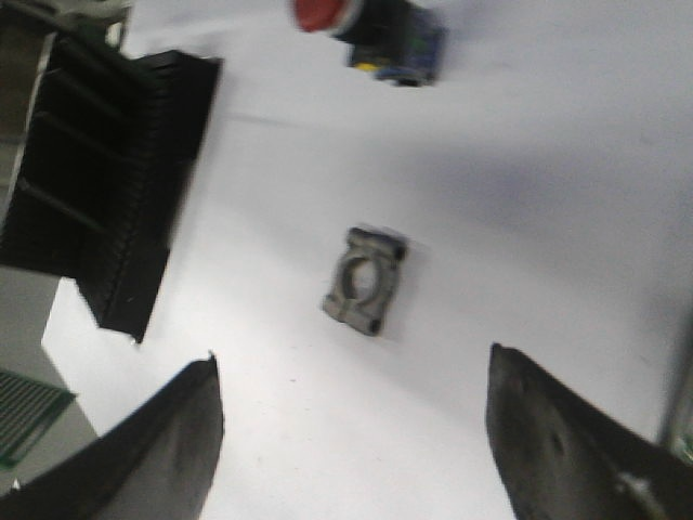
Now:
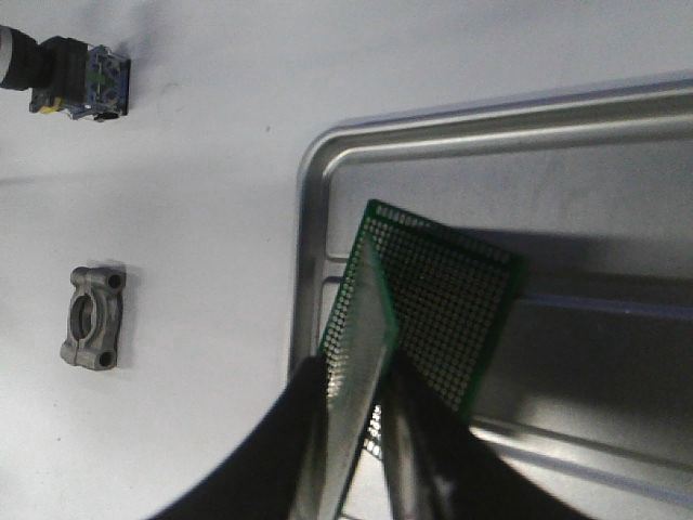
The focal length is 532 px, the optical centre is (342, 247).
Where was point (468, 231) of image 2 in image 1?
out of view
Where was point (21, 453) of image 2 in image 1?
[245, 381]
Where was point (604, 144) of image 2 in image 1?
out of view
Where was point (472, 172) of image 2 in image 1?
out of view
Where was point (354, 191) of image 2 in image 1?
out of view
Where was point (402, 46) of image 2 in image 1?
out of view
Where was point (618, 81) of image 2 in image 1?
out of view
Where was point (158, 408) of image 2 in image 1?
[428, 390]
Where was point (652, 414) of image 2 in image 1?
out of view
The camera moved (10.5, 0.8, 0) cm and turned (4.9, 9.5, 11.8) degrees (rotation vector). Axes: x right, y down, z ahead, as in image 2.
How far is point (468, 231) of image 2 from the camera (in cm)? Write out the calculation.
Same point in image 1: out of view, so can't triangulate
Depth by eye ≈ 16.8 cm
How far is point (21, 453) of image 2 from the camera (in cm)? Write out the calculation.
Same point in image 1: (245, 381)
Lens distortion: small
With the camera's turn undone = (245, 381) rotated by (-4.9, -9.5, -11.8) degrees = (184, 465)
Disparity in x = 184 − 21 = 163 px
Pixels from centre = 184 − 342 = -158 px
Depth = (focal length × move right − pixels from centre × move ahead) ÷ disparity = (532 × 10.5 − (-158) × 0) ÷ 163 = (5586 − 0) ÷ 163 = 5586 ÷ 163 = 34.3 cm
